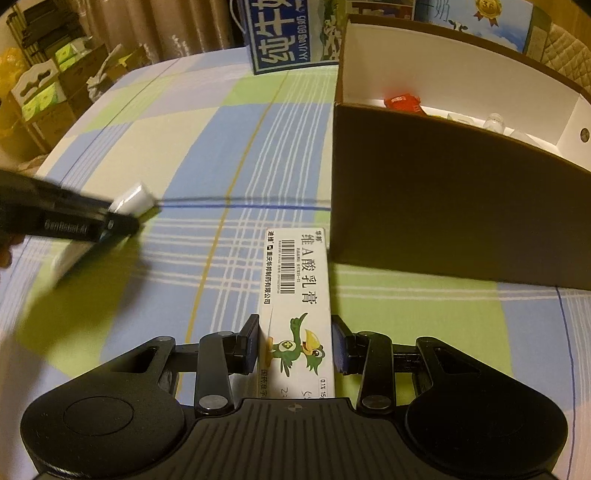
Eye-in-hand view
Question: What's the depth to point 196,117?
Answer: About 33.1 cm.

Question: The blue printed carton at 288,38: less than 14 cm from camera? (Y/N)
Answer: N.

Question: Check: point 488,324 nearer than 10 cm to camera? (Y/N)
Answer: N.

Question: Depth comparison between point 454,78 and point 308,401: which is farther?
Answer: Point 454,78 is further.

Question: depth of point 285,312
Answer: Approximately 13.5 cm.

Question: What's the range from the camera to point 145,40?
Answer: 114.9 cm, roughly.

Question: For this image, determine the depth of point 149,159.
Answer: Around 29.1 cm.

